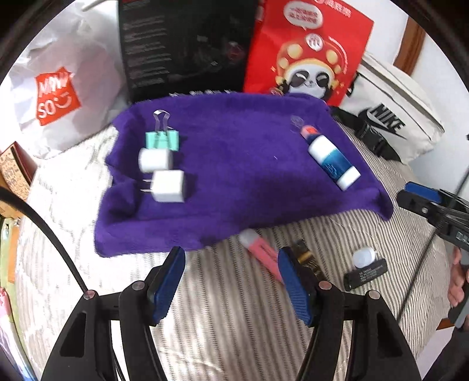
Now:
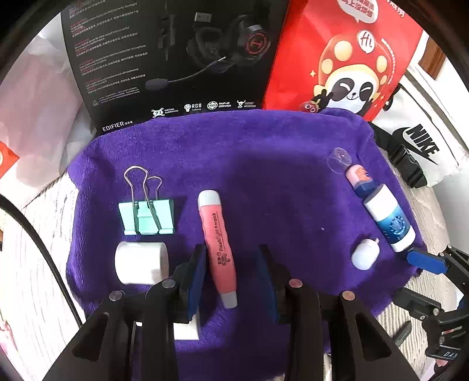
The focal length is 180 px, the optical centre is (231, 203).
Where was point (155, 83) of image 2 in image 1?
[174, 77]
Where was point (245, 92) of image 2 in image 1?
[230, 84]
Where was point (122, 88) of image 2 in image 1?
[153, 78]
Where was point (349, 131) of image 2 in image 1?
[307, 107]
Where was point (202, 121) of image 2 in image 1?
[201, 98]
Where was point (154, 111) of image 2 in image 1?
[171, 94]
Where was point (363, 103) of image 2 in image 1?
[322, 89]
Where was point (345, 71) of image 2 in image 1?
[299, 65]
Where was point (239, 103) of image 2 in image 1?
[226, 91]
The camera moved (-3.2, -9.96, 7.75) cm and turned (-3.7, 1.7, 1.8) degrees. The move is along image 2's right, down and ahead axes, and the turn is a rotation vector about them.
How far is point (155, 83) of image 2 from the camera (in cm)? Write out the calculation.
Match in image 1: (174, 77)
Lens distortion: too large to triangulate
Estimated depth: about 13.9 cm
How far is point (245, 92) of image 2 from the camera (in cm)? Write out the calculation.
Match in image 1: (230, 84)
Lens distortion: too large to triangulate
Estimated depth: about 17.9 cm
